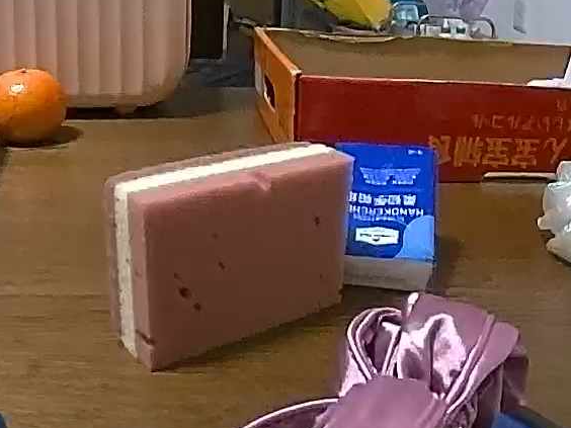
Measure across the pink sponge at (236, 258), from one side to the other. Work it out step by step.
Physical size ≈ 7.7 cm
Opposite edges: (218, 154), (250, 338)
Size in pixels = √((250 − 218)² + (338 − 154)²) = 187 px
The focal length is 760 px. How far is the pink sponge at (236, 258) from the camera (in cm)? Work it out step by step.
Depth = focal length × physical size ÷ size in pixels = 760 × 7.7 ÷ 187 = 31.3 cm
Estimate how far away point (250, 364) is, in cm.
29.5
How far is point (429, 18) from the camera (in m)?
2.191
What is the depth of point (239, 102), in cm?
70.6
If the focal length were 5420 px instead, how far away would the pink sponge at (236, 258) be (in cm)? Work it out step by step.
Depth = focal length × physical size ÷ size in pixels = 5420 × 7.7 ÷ 187 = 223.2 cm
